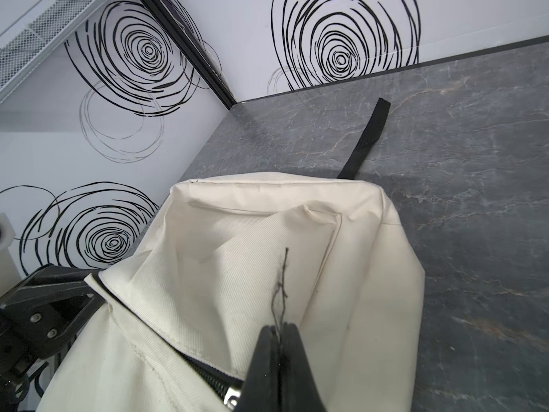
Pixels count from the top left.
Guess how far pixel (124, 301) is from the lens. Use cm.
approx. 19.8 cm
How far back from the lens is pixel (452, 382) (cm)?
approx. 17.1 cm
What is the distance between the camera and pixel (359, 129) (cm)?
approx. 36.5 cm
Is pixel (202, 122) nearer the camera than pixel (245, 208) is? (yes/no)
no
In this picture, how far from the camera is pixel (65, 35) (cm)?
approx. 51.2 cm
